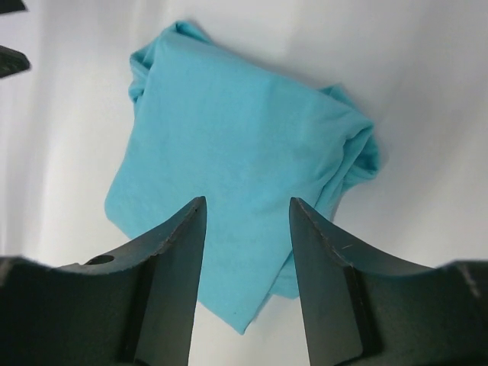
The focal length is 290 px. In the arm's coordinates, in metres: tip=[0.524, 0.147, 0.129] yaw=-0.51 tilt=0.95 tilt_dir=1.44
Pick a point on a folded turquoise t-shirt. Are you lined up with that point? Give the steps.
Folded turquoise t-shirt: pixel (228, 168)
Spot straight below the gripper: (312, 197)
Gap right in the image ~ -0.076 m
Gap up in the image ~ 0.026 m
Image right, in the arm's axes = (cos(yaw), sin(yaw)) = (cos(-0.51), sin(-0.51)) = (0.873, -0.488)
Image up, in the arm's axes = (-sin(yaw), cos(yaw)) = (0.488, 0.873)
Move = gap right * image right + gap up * image up = -0.076 * (0.873, -0.488) + 0.026 * (0.488, 0.873) = (-0.054, 0.060) m
Target = tip + move = (0.524, 0.147) + (-0.054, 0.060) = (0.470, 0.207) m
Distance to move = sqrt((-0.054)**2 + 0.060**2) = 0.081 m
Lined up (within 0.02 m)? 0.081 >= 0.02, so no
